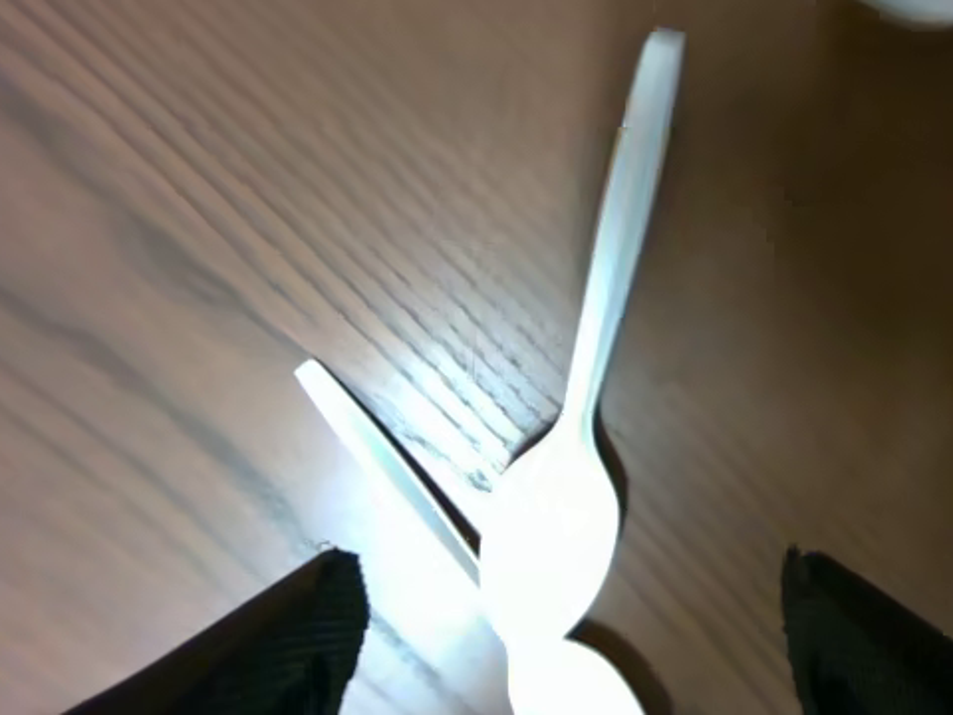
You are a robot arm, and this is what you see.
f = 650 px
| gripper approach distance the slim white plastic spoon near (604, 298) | 93 mm |
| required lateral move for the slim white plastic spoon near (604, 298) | Right |
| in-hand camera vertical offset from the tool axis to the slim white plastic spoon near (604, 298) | 9 mm up |
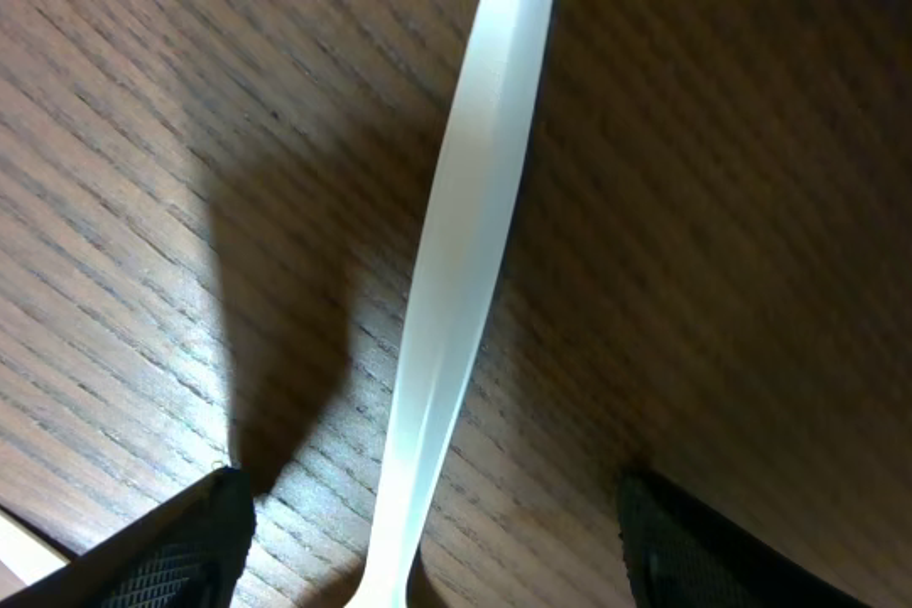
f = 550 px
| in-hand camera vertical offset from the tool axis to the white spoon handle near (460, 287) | 39 mm up |
